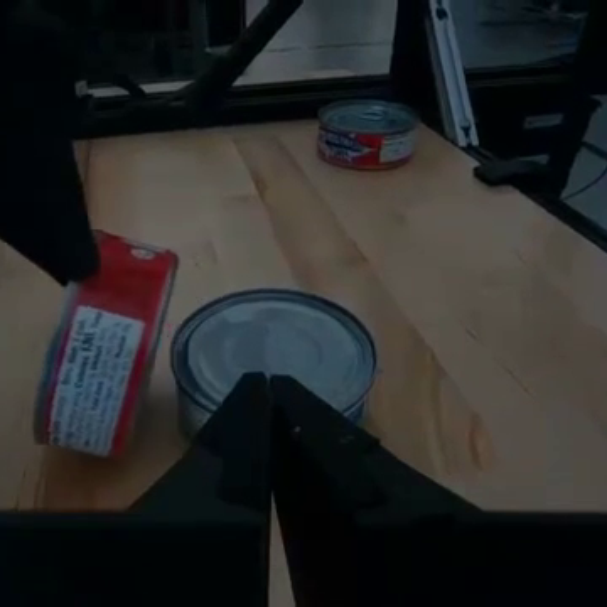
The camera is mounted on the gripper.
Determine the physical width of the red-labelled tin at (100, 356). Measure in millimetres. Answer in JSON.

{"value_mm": 34}

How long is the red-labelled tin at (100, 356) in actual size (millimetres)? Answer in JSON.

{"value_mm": 77}

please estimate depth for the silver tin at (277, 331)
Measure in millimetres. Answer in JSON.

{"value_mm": 244}

